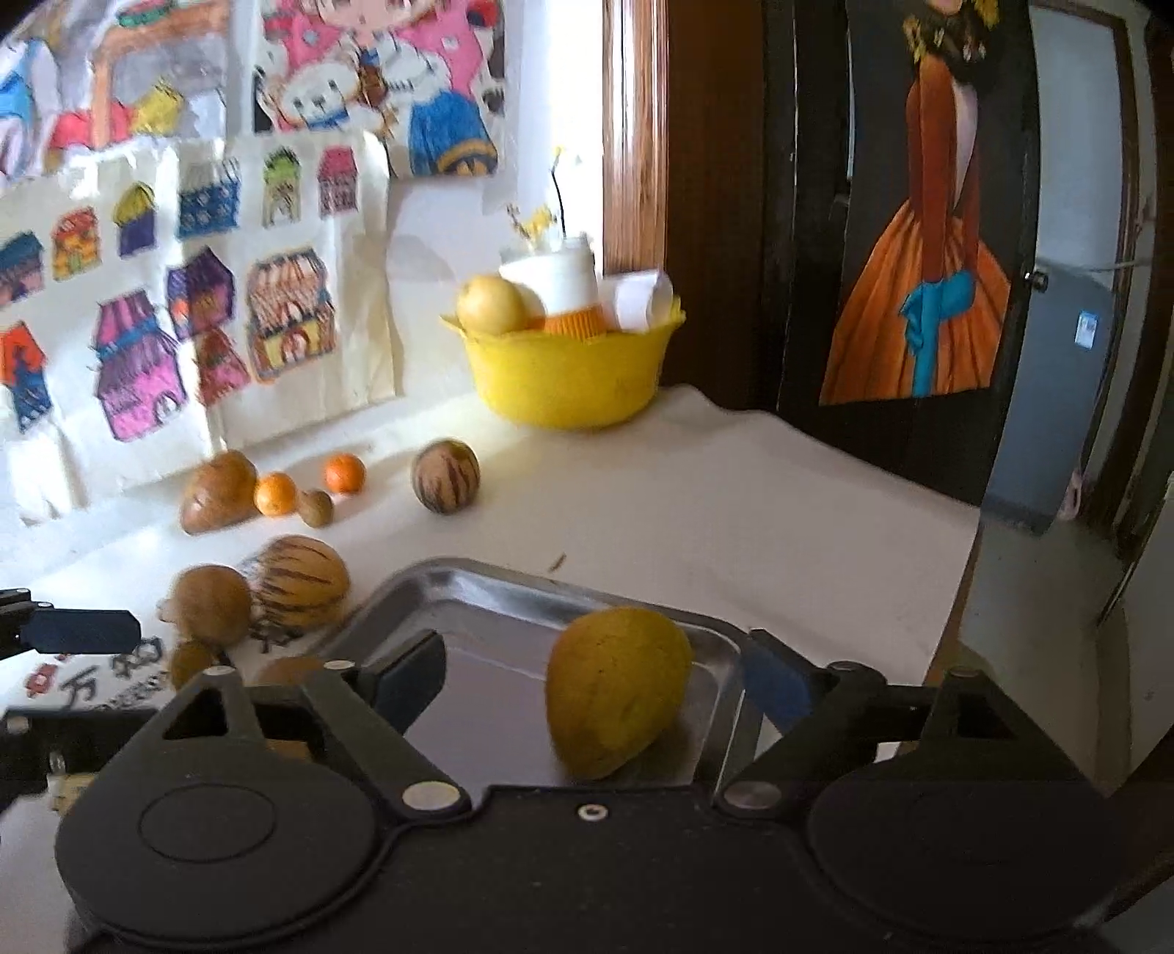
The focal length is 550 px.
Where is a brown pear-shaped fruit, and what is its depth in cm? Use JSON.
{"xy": [217, 489], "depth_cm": 32.1}
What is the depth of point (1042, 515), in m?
1.36
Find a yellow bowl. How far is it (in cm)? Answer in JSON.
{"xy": [565, 374], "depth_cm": 41.0}
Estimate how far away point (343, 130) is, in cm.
33.6
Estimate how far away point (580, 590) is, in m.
0.28
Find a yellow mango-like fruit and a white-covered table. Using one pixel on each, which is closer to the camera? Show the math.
Yellow mango-like fruit: at (616, 700), depth ~ 18.1 cm
White-covered table: at (771, 514), depth ~ 36.2 cm
Depths: 18.1 < 36.2
Closer: yellow mango-like fruit
